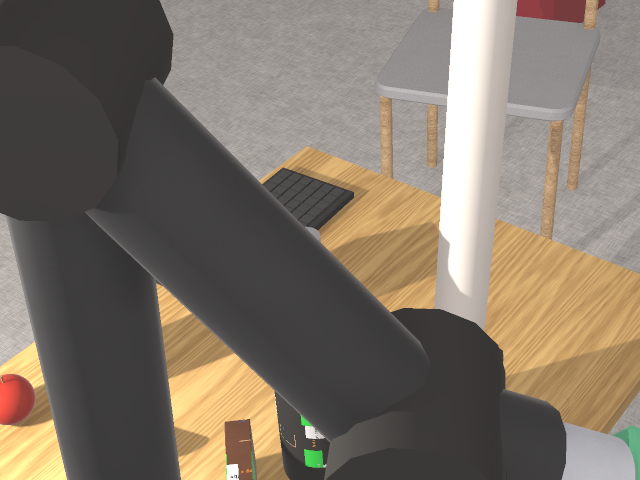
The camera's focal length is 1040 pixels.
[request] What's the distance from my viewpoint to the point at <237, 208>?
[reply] Its depth is about 49.5 centimeters.
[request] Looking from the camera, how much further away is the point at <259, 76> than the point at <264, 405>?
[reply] It's 208.9 centimeters farther away.
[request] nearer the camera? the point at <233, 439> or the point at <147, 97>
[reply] The point at <147, 97> is closer to the camera.
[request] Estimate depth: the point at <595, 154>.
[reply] It's roughly 284.9 centimeters from the lens.
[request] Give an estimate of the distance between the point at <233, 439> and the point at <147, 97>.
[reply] Estimated: 65.8 centimeters.
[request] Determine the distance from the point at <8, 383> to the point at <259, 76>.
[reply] They're about 222.7 centimeters apart.
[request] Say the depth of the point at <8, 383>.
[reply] It's 119.4 centimeters away.
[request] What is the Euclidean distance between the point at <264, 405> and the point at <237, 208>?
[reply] Around 75.3 centimeters.
